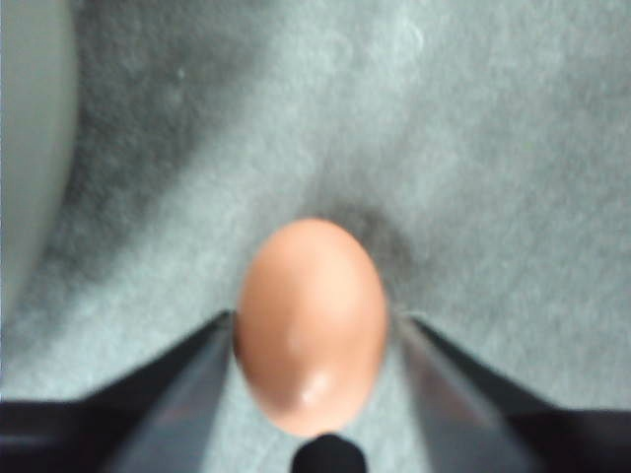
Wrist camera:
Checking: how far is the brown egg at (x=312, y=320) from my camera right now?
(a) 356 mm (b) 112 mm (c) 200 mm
b
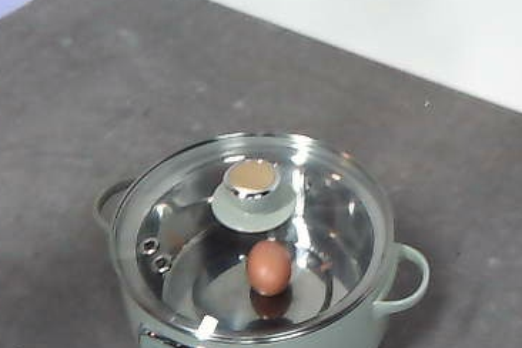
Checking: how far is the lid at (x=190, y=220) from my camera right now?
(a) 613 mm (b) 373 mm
a
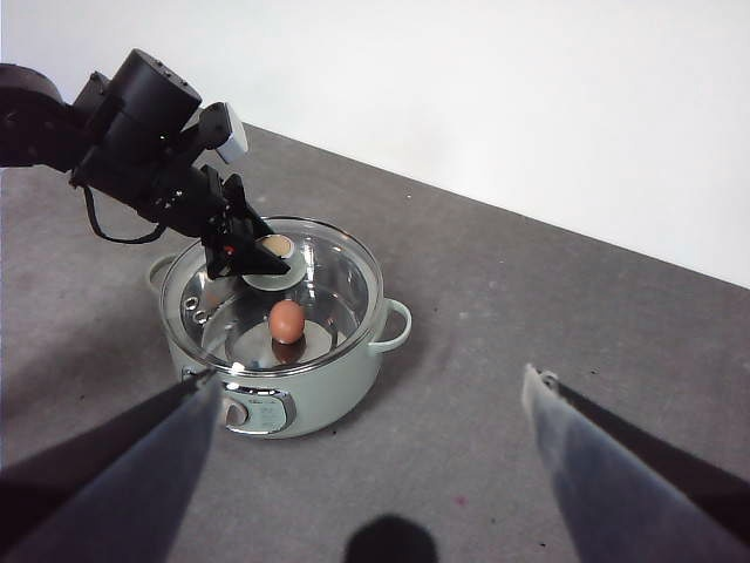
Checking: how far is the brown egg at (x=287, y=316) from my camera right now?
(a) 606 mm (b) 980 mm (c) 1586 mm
a
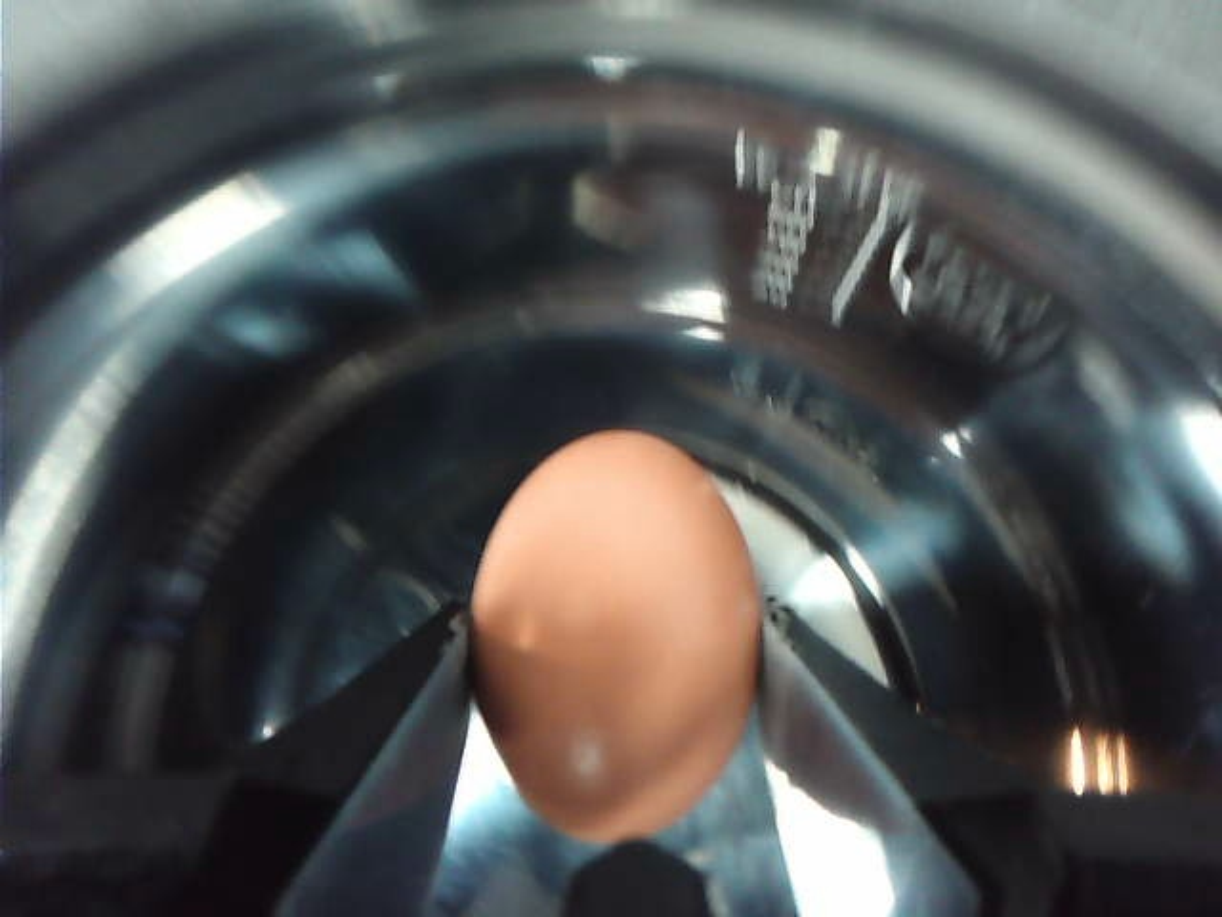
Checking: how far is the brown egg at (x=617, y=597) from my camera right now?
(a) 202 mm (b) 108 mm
b
